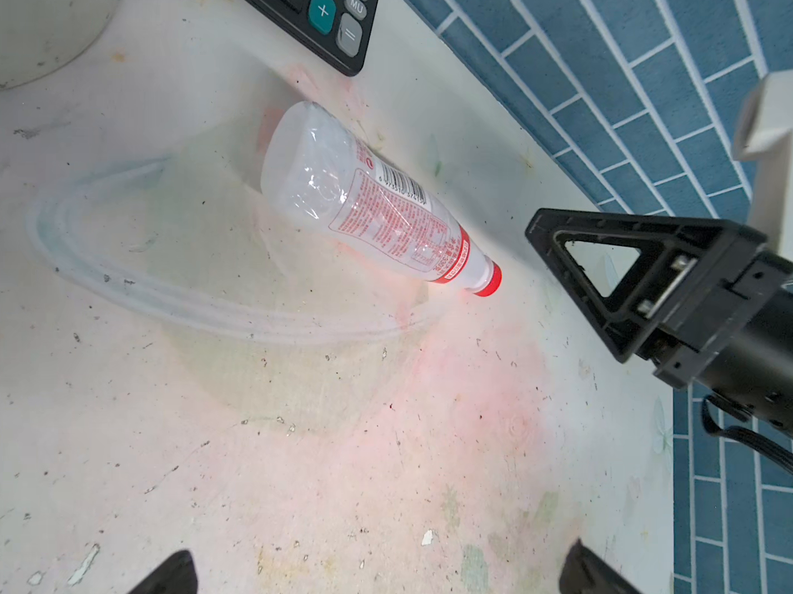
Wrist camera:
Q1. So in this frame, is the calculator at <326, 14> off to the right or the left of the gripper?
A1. Left.

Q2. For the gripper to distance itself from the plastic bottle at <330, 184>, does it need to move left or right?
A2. Right.

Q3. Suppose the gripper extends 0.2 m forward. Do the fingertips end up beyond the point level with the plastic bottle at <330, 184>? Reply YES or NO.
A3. YES.

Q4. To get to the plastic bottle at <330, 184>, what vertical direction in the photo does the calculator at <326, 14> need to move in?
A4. Down.

